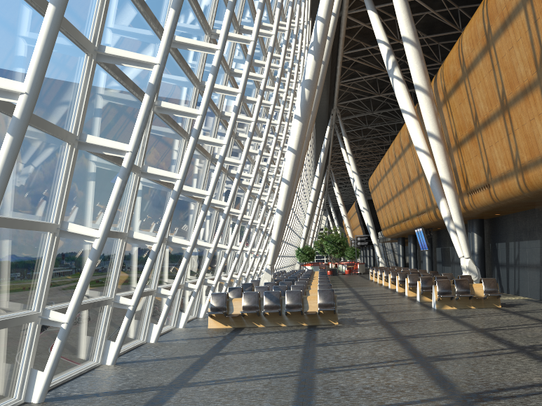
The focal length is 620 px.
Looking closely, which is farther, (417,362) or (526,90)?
(526,90)

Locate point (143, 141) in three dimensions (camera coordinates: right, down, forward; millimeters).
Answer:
(-2132, -1013, 10528)

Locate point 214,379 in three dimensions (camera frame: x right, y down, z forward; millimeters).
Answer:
(-795, 2500, 8568)

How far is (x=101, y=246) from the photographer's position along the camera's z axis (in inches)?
301

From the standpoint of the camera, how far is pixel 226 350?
1138cm

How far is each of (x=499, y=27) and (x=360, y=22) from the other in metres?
22.0

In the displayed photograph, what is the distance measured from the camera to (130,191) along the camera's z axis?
10.4 metres

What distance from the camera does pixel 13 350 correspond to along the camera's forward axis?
7.26 metres

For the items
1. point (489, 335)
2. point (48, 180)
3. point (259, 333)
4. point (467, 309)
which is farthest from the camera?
point (467, 309)

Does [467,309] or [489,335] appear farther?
[467,309]

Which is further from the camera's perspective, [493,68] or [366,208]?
[366,208]

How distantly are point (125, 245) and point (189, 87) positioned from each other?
396 cm

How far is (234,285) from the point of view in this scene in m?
23.7

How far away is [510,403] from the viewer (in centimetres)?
654

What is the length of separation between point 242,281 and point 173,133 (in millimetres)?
17502

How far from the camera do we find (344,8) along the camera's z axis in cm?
3305

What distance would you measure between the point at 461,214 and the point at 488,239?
4486 mm

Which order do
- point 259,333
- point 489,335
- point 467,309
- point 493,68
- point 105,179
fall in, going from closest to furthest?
point 105,179 < point 489,335 < point 259,333 < point 493,68 < point 467,309

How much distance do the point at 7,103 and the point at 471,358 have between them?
7403 mm

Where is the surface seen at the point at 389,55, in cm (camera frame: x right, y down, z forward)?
(489, -605, 2607)

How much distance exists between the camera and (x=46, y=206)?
7.45m

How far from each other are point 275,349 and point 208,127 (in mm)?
6283

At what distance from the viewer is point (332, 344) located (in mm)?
11577
